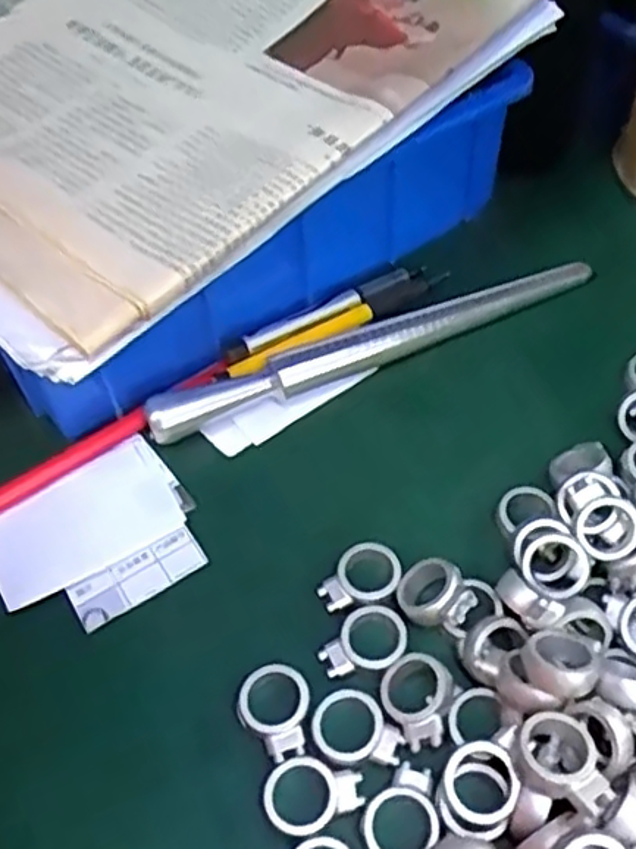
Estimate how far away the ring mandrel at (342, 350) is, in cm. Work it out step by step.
Edges: (149, 426), (587, 266)
Physical span across the line of sight ≈ 23.1 cm
Span in the image = √((587 - 149)² + (426 - 266)²) = 466 px
Focal length ≈ 830 px
Distance from the camera = focal length × physical span / span in the image = 830 × 23.1 / 466 = 41.1 cm
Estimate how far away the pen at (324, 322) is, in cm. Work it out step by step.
Edges: (224, 367), (447, 272)
Physical span across the line of sight ≈ 12.2 cm
Span in the image = √((447 - 224)² + (367 - 272)²) = 242 px
Distance from the camera = focal length × physical span / span in the image = 830 × 12.2 / 242 = 41.8 cm
